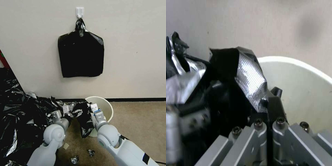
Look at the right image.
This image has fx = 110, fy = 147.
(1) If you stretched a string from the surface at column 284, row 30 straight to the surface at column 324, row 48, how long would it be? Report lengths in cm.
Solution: 14.2
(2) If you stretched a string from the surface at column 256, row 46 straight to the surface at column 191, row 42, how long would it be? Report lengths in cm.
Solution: 29.9
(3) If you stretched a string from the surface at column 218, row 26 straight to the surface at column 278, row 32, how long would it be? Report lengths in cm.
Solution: 22.7
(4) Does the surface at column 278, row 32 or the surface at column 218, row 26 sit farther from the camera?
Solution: surface at column 218, row 26
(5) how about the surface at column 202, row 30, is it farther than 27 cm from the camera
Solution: yes
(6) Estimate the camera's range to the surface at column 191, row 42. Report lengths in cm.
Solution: 51.7
